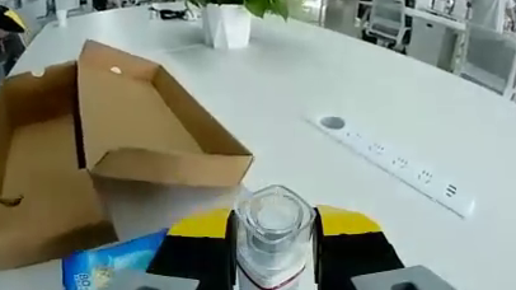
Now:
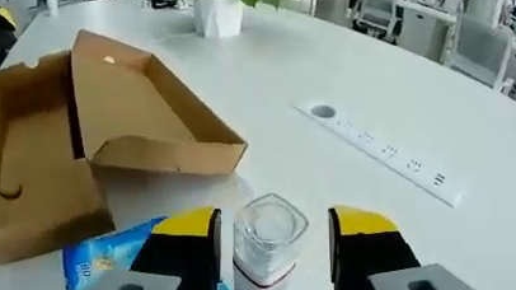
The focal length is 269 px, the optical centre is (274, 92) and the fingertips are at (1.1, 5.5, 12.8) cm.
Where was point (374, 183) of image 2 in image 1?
[385, 195]
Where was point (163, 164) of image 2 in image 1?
[166, 176]
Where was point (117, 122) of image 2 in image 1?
[120, 133]
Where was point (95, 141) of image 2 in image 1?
[97, 152]
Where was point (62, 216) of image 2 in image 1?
[64, 226]
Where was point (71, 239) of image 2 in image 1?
[71, 249]
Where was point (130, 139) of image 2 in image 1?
[131, 150]
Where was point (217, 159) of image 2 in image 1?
[222, 171]
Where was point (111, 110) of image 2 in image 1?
[115, 120]
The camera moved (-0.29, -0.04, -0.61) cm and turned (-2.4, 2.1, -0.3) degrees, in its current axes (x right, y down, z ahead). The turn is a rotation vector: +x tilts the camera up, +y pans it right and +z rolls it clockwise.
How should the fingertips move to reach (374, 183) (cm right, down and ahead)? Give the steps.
Same point in image 1: (385, 195)
Lens distortion: too large to triangulate
Depth by eye ≈ 29.3 cm
Right of the camera ≈ 11.9 cm
Down from the camera ≈ 11.0 cm
Offset = (right, down, depth) − fingertips = (11.9, 11.0, 29.3) − (1.1, 5.5, 12.8) = (10.8, 5.5, 16.5) cm
Would closing now pinch that exact spot? no
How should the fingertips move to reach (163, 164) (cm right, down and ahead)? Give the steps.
Same point in image 1: (166, 176)
Lens distortion: too large to triangulate
Depth by eye ≈ 20.5 cm
Right of the camera ≈ -9.3 cm
Down from the camera ≈ 6.1 cm
Offset = (right, down, depth) − fingertips = (-9.3, 6.1, 20.5) − (1.1, 5.5, 12.8) = (-10.4, 0.6, 7.7) cm
Would closing now pinch that exact spot? no
